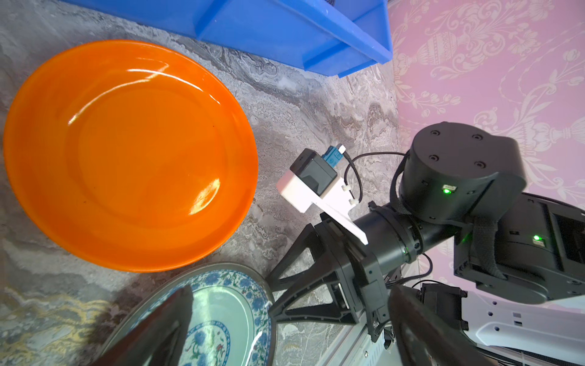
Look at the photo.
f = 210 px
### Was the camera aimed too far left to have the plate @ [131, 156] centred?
no

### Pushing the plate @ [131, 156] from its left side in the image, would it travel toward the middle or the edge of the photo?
the middle

